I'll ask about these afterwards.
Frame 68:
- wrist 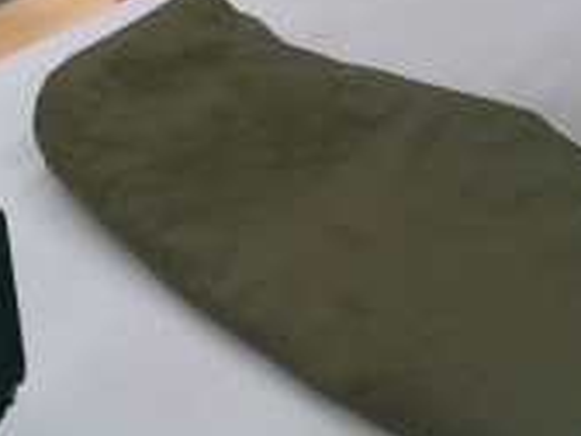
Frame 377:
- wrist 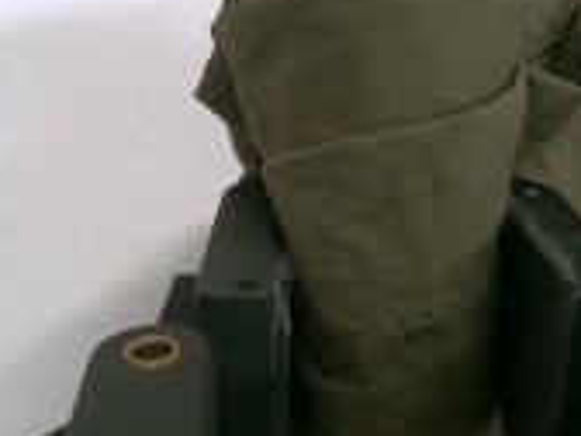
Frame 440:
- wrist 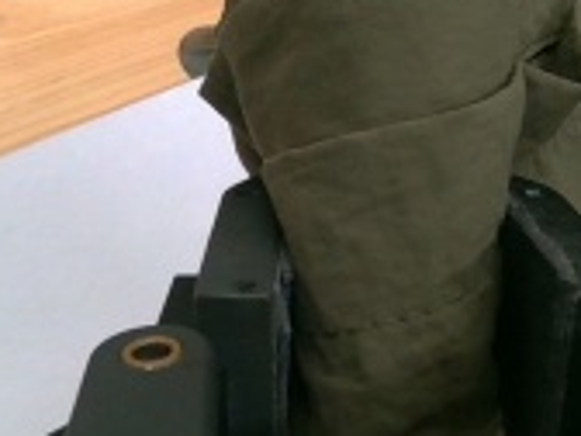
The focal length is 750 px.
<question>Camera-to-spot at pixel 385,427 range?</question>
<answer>Roughly 84 mm.</answer>
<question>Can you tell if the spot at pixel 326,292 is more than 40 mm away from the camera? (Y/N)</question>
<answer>Y.</answer>
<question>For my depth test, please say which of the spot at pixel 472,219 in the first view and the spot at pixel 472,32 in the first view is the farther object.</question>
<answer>The spot at pixel 472,32 in the first view is further away.</answer>
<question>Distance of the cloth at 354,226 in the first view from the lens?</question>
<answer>Looks like 301 mm.</answer>
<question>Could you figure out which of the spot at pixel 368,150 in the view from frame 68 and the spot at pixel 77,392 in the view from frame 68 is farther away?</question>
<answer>That's the spot at pixel 368,150 in the view from frame 68.</answer>
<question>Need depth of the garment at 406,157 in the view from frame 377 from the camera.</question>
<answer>It's about 76 mm away.</answer>
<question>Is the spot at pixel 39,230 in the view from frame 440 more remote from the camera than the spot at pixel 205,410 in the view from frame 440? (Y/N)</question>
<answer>Y.</answer>
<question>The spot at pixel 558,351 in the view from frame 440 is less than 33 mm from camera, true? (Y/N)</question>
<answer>N.</answer>
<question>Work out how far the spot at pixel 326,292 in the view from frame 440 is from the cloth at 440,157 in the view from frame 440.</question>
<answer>~19 mm</answer>
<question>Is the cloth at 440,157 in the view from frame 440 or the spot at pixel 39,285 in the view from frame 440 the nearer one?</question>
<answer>The cloth at 440,157 in the view from frame 440 is the nearer one.</answer>
